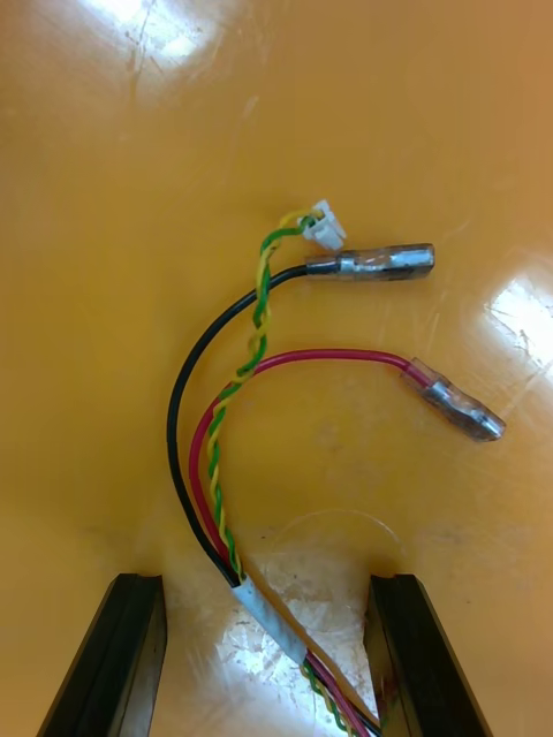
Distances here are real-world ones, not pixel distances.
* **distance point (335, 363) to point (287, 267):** 2 centimeters.
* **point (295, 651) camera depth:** 10 centimeters.
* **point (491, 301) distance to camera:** 9 centimeters.
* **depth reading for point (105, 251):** 8 centimeters.
